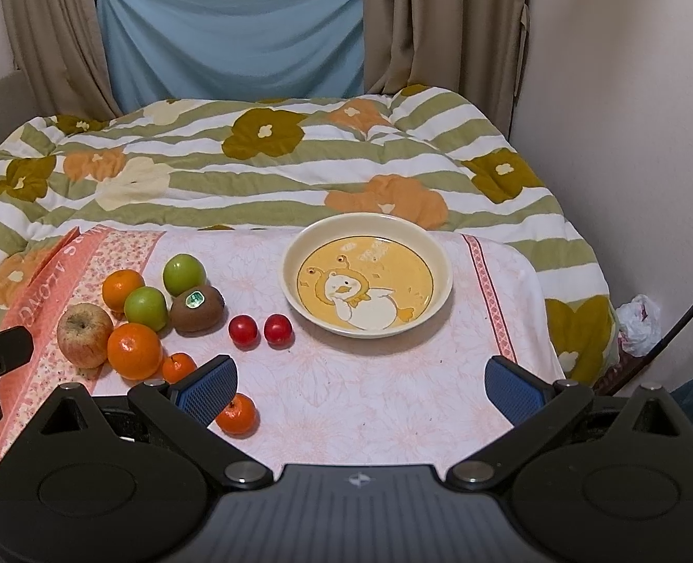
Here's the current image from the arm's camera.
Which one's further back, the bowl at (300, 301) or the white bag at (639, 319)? the white bag
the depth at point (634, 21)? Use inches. 23.6 in
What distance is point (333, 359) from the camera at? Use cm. 39.2 cm
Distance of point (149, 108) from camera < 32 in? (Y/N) N
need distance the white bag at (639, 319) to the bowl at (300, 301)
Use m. 0.816 m
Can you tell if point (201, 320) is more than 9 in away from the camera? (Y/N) Y
